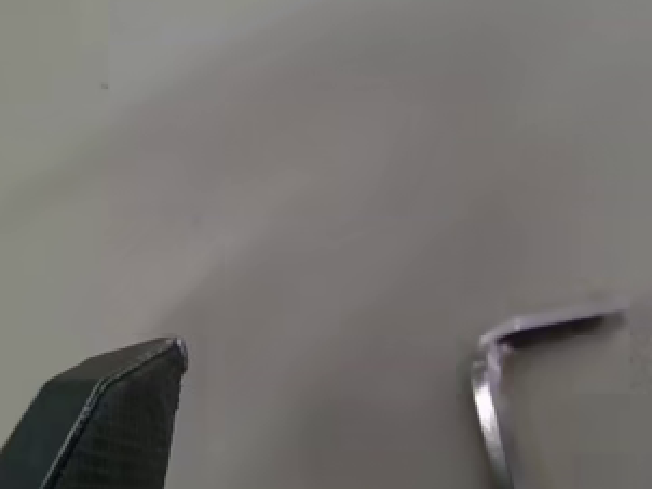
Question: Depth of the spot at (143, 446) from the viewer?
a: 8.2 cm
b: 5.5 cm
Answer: a

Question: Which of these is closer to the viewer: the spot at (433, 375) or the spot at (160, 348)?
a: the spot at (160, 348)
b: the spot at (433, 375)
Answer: a

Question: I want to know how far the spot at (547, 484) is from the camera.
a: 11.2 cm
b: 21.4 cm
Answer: a

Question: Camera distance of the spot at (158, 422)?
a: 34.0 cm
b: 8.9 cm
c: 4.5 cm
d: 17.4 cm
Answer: b

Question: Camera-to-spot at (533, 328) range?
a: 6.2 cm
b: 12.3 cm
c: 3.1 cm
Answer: b

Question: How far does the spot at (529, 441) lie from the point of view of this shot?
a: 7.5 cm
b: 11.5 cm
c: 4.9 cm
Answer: b

